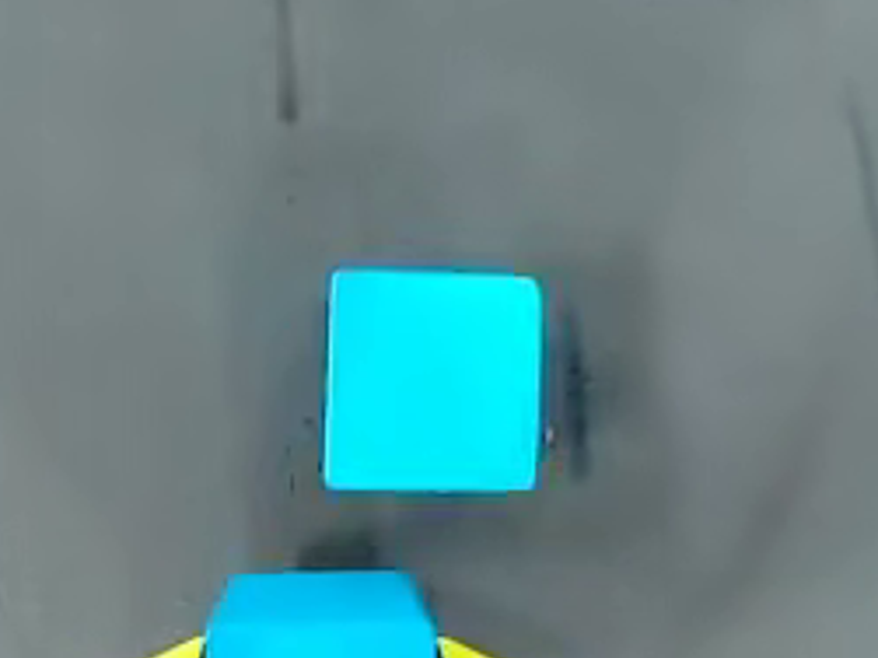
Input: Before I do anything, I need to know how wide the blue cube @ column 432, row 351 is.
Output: Approximately 29 mm.
